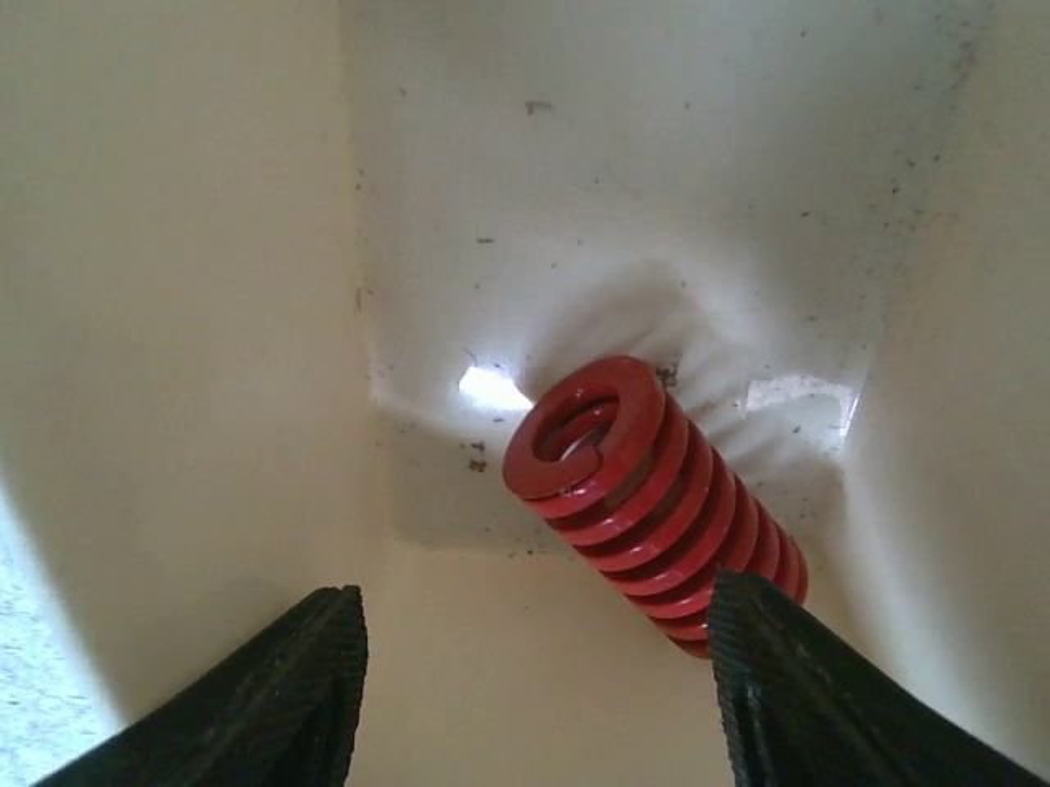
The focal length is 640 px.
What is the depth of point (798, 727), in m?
0.07
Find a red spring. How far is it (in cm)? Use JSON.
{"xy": [657, 492], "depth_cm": 9.3}
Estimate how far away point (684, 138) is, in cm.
9.5
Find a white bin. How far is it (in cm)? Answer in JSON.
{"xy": [197, 328], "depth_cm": 6.8}
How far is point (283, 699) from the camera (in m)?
0.07
